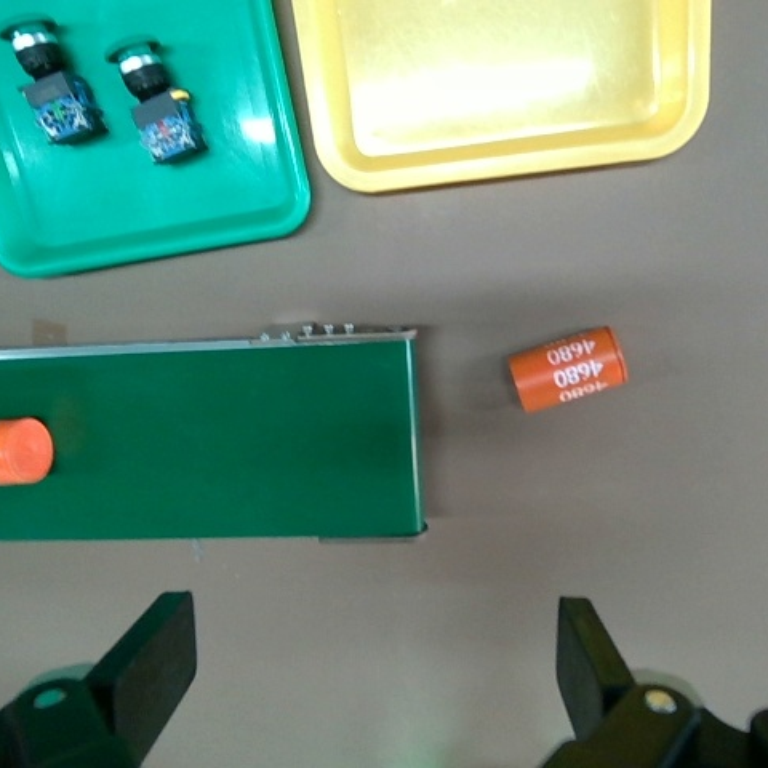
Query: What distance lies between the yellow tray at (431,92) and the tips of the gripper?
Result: Approx. 38.1 centimetres.
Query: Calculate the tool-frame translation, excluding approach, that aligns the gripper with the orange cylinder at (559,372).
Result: 11.2 centimetres right, 3.7 centimetres up.
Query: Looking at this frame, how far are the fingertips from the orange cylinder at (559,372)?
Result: Approx. 31.5 centimetres.
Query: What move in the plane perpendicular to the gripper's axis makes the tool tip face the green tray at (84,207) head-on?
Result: 24.8 centimetres left, 16.1 centimetres up.
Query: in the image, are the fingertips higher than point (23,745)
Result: Yes.
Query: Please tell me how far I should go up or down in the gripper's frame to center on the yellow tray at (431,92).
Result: 23.4 centimetres up.
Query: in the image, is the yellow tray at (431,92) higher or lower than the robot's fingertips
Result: Higher.
